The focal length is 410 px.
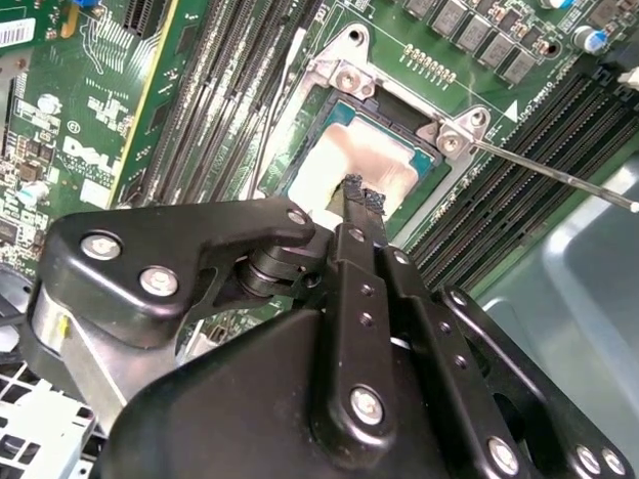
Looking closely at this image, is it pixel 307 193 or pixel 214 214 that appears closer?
pixel 214 214

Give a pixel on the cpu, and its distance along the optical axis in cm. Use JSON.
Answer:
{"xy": [353, 151], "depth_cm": 15.8}

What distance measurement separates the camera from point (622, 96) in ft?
0.445

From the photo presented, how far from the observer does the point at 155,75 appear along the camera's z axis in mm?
123

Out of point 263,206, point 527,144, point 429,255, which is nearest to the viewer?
point 263,206

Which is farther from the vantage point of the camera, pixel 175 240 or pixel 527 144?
pixel 527 144

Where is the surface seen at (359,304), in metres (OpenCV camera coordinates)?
(0.008, 0.014, 0.085)

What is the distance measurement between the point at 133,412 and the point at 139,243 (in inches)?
1.28

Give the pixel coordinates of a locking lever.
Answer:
(553,176)

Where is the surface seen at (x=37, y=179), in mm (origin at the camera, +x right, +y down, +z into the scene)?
(-127, -27, 181)

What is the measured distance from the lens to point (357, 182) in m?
0.157

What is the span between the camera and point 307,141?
0.163 meters

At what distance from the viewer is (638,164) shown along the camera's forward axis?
0.160 metres

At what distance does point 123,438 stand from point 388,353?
0.045 meters

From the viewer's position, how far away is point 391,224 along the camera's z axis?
0.183 meters

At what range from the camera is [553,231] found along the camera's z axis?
0.595 ft

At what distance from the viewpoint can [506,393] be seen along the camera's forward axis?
100 mm

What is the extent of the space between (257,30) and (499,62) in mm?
85
